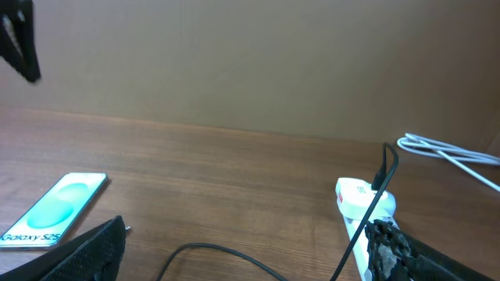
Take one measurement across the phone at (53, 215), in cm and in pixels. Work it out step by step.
Real size ≈ 14.4 cm
Edges: (21, 247), (97, 173)
Size in pixels = √((97 − 21)² + (247 − 173)²) = 106 px
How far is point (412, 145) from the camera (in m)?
0.592
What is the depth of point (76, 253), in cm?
6.8
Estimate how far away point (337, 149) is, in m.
0.579
